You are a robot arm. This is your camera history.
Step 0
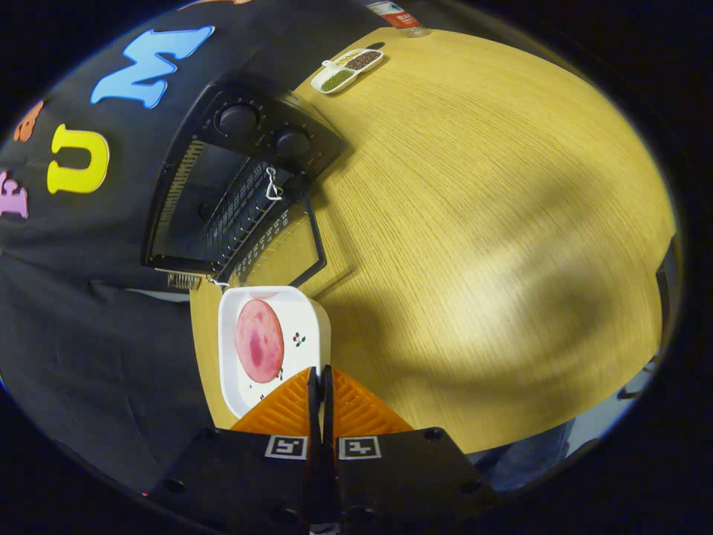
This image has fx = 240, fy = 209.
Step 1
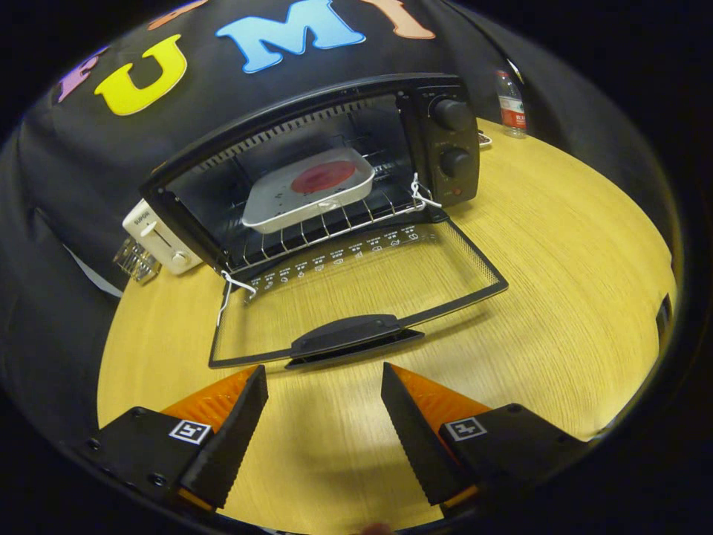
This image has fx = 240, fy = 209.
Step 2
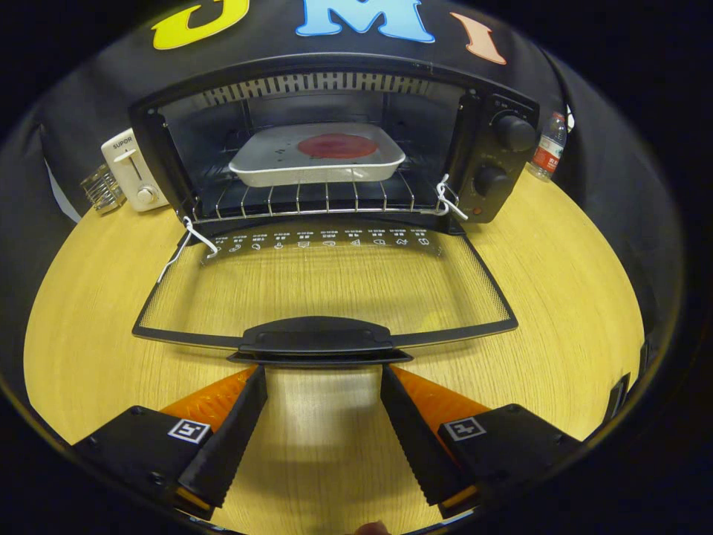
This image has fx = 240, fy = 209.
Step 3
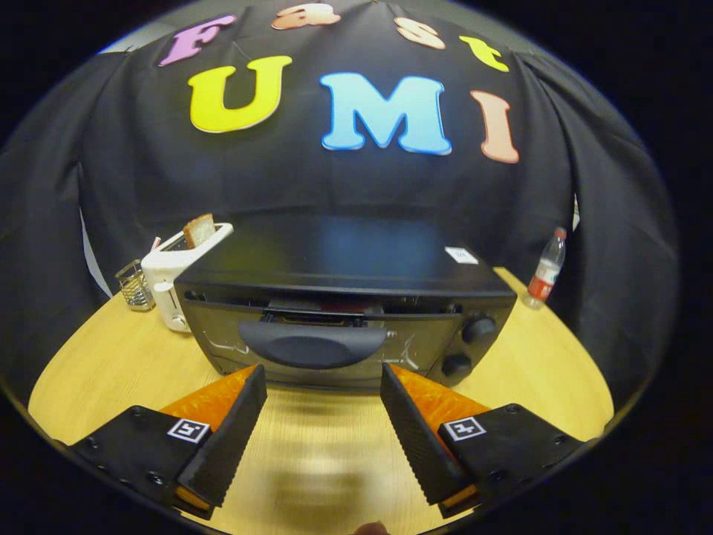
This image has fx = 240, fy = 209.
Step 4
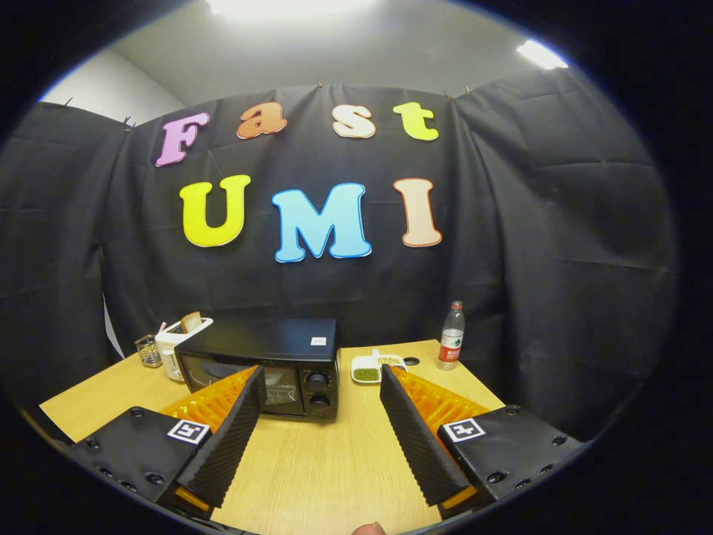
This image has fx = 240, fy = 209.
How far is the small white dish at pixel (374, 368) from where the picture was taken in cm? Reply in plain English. Looks like 62.0 cm.
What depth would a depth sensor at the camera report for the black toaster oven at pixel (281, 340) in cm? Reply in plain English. It's roughly 45.7 cm from the lens.
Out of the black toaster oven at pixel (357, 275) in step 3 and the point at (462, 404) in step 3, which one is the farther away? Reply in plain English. The black toaster oven at pixel (357, 275) in step 3 is further.
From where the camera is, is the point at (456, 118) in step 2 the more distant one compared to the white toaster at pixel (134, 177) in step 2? No
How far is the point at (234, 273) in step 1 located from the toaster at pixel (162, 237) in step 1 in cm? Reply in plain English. 17.5 cm
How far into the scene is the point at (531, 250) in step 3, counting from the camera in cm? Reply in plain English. It's about 74.2 cm away.
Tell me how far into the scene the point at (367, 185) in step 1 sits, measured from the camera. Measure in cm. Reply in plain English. That's 23.4 cm.
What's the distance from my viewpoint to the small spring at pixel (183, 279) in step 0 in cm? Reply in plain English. About 61.2 cm from the camera.
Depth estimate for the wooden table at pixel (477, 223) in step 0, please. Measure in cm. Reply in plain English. Depth: 17.2 cm.
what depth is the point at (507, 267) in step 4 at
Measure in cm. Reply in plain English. Approximately 80.7 cm.
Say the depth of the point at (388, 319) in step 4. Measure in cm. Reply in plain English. It's about 96.0 cm away.
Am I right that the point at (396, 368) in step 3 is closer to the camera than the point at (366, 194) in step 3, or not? Yes
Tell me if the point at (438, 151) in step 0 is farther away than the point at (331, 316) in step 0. No
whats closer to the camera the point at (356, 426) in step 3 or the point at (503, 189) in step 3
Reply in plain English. It looks like the point at (356, 426) in step 3 is nearer.
